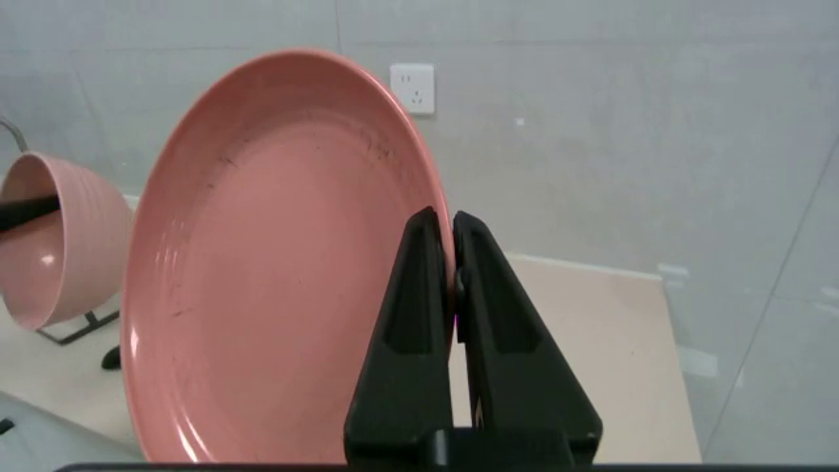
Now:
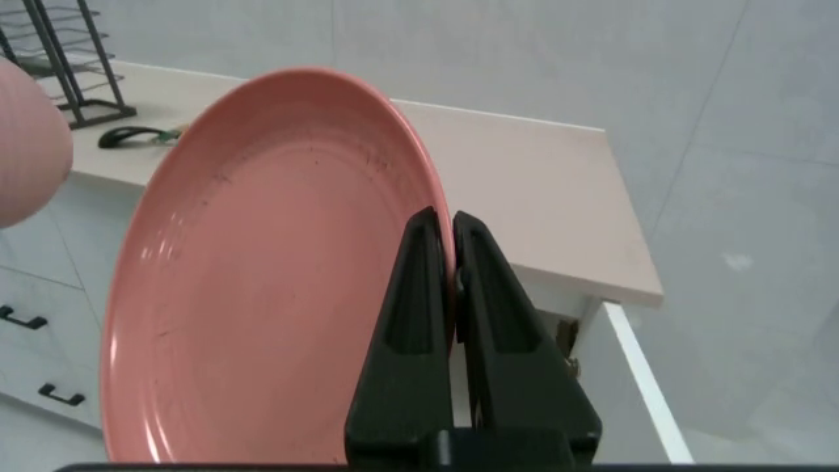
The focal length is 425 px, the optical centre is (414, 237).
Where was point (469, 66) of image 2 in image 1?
[496, 211]
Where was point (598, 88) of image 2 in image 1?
[648, 233]
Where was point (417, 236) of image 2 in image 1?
on the gripper
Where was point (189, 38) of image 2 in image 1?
hidden
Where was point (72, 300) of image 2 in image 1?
out of view
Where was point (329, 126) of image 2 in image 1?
moved
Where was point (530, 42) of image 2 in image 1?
[562, 188]
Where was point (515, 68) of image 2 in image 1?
[548, 213]
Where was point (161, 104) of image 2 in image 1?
hidden
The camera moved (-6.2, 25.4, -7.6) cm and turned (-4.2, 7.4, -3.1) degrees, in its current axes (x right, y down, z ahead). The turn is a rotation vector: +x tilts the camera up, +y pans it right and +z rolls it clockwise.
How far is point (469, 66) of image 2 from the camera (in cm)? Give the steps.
Same point in image 1: (496, 211)
Lens distortion: small
Corrected for the turn = (496, 211) rotated by (4.2, -7.4, 3.1) degrees = (443, 183)
Shift in y = 183 - 66 = 117 px
Pixels from centre = 183 - 237 = -54 px
Depth = (focal length * move down - pixels from centre * move ahead) / shift = (425 * 25.4 - (-54) * (-7.6)) / 117 = (10795 - 410.4) / 117 = 10384.6 / 117 = 88.8 cm
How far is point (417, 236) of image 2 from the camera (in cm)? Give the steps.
Same point in image 1: it moves with the camera, so can't triangulate
Depth by eye: about 10.9 cm
